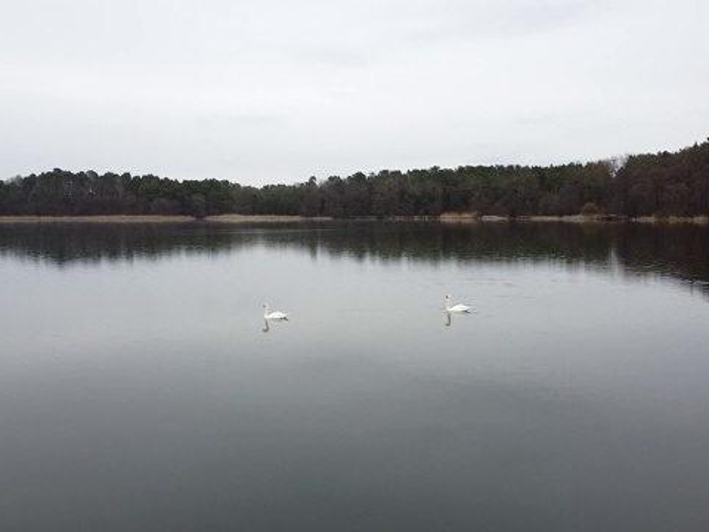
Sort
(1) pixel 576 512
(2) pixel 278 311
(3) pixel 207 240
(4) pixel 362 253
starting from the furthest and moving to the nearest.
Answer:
(3) pixel 207 240 > (4) pixel 362 253 > (2) pixel 278 311 > (1) pixel 576 512

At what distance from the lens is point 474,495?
7257 millimetres

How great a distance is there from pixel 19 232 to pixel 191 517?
68298 millimetres

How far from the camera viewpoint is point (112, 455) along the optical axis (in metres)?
8.63

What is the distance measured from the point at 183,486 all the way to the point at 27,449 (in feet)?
8.68

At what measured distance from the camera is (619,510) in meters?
6.93

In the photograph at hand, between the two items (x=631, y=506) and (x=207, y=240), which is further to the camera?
(x=207, y=240)

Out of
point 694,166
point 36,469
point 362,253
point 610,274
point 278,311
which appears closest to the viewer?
point 36,469

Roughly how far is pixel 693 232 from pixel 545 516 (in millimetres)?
47756

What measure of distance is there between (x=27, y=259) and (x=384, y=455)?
108ft

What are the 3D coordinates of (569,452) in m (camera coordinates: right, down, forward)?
(2.63, 2.29, 8.35)

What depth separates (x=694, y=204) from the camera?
222 ft

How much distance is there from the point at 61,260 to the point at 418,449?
3076cm

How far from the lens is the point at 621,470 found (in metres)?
7.86

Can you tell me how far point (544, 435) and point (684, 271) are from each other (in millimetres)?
20117

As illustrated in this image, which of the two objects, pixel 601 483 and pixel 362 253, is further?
pixel 362 253

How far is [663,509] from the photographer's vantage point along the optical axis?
6.95 meters

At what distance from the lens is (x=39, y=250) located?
42.1 metres

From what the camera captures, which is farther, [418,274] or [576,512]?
[418,274]

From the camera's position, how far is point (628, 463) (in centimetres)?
806

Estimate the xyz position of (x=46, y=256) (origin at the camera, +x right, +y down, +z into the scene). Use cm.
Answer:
(-1671, -52, 3769)

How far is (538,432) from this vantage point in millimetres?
9038

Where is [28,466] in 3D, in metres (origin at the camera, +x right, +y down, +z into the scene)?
(-3.93, 2.42, 8.39)
